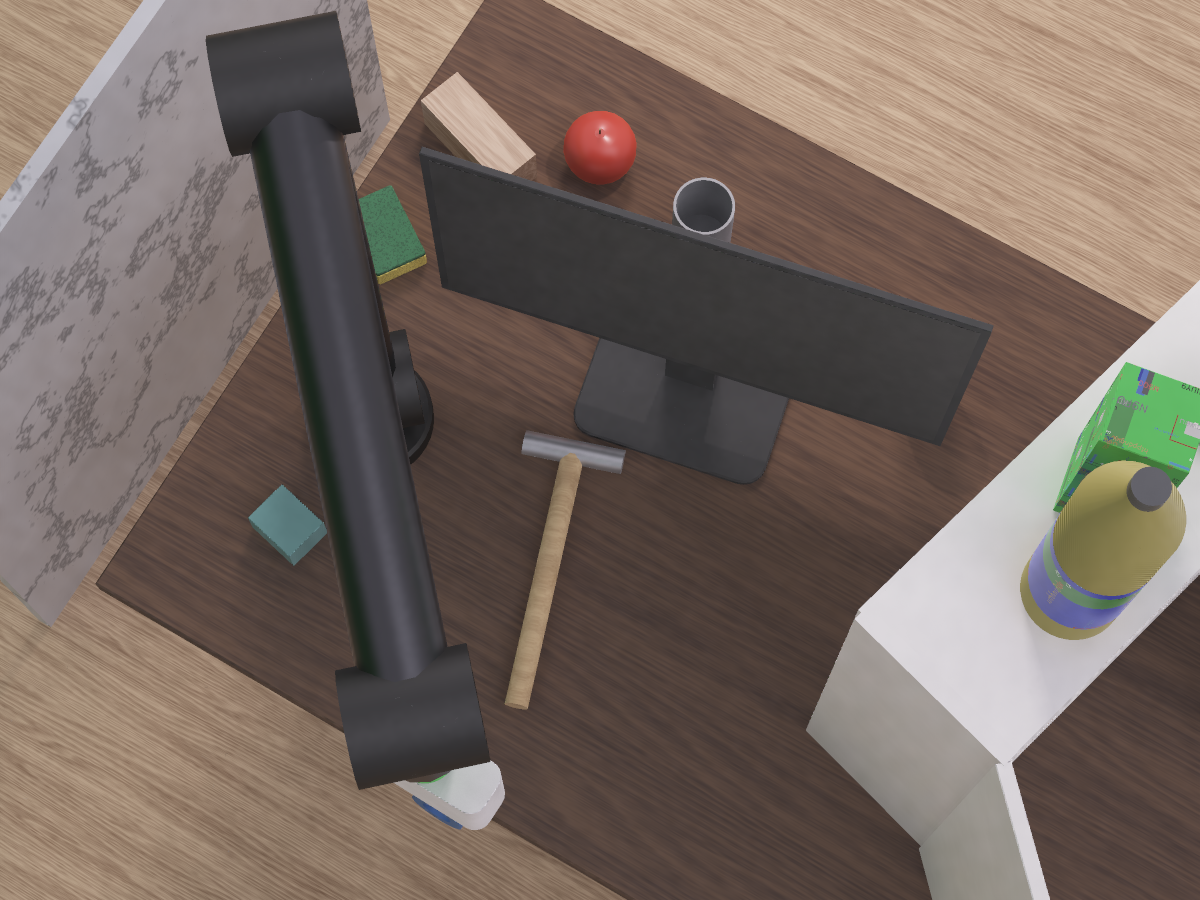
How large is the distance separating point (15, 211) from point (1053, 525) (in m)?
1.145

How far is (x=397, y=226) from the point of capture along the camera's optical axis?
2658 millimetres

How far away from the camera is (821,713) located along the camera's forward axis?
2.402m

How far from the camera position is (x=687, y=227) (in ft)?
8.478

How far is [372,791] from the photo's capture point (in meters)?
3.140

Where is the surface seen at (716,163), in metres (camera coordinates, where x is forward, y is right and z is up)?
(2.715, 0.132, 0.326)

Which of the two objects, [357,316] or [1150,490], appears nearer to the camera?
[1150,490]

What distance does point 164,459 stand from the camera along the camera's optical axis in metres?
3.277

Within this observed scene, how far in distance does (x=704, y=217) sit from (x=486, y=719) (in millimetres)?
619

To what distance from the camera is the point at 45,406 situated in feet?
9.163

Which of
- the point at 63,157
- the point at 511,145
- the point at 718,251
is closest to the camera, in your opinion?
the point at 718,251

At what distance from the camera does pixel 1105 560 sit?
181.0 cm

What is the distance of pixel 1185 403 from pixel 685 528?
0.802m

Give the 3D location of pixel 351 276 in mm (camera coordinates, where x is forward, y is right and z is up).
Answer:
(1965, -205, 143)

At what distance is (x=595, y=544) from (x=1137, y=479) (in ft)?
3.032

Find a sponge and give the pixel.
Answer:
(390, 235)

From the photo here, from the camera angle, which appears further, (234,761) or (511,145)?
(234,761)

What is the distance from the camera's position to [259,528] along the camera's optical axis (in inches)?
100.19
